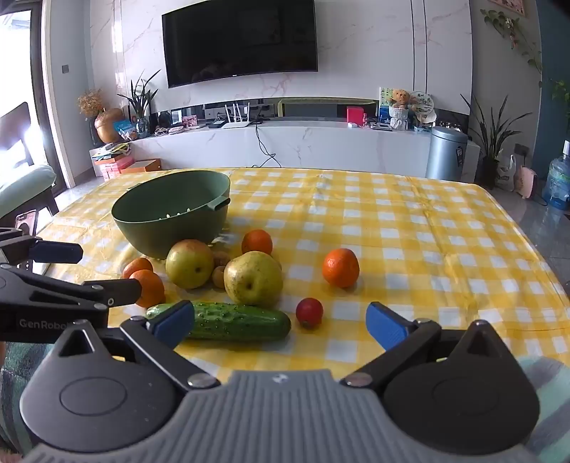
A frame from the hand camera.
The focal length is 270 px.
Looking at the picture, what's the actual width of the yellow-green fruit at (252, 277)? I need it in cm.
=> 6 cm
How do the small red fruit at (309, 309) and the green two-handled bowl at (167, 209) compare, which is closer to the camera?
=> The small red fruit
